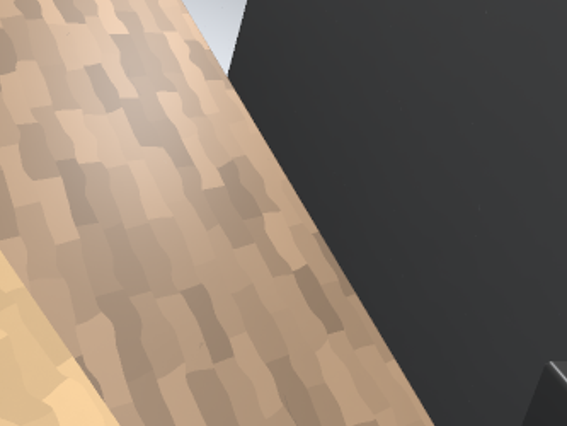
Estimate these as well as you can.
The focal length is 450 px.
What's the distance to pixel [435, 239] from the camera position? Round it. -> approximately 48 centimeters
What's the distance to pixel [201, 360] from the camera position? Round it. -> approximately 22 centimeters
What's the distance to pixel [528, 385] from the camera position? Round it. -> approximately 42 centimeters
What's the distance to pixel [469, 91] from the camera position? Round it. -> approximately 41 centimeters
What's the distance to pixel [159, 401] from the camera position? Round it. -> approximately 21 centimeters
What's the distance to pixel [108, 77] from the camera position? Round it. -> approximately 32 centimeters
